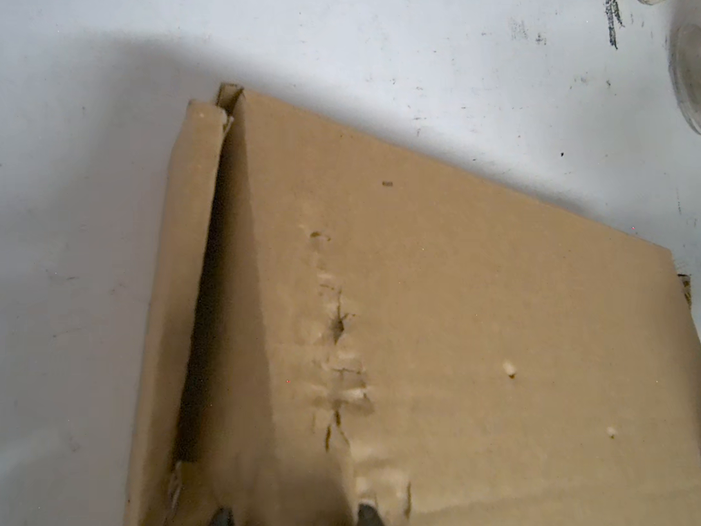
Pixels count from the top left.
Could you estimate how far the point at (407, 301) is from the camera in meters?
0.134 m

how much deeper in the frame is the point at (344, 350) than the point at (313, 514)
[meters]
0.025 m

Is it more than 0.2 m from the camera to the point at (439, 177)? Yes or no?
no

